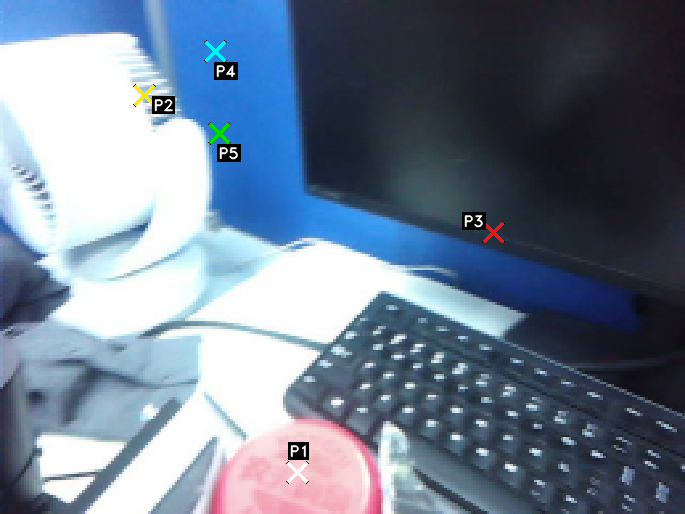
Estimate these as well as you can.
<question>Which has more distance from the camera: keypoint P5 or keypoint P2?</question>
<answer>It would be keypoint P5.</answer>
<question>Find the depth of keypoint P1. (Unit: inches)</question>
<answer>Approximately 3.5 inches.</answer>
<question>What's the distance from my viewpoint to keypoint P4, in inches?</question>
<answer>The depth is 25.1 inches.</answer>
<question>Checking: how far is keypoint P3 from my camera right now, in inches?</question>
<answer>Maybe 13.3 inches.</answer>
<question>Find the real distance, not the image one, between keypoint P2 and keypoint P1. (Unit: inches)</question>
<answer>I'd say 18.5 inches.</answer>
